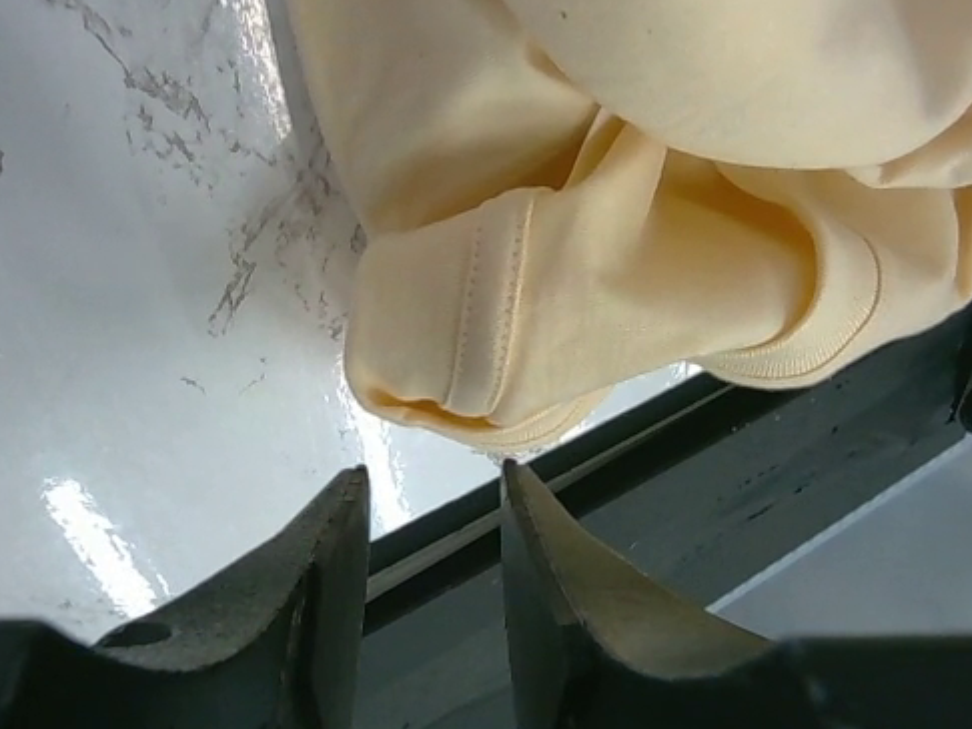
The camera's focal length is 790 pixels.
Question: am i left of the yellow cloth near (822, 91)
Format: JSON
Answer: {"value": true}

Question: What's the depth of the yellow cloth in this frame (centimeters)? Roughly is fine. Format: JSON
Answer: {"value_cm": 12}

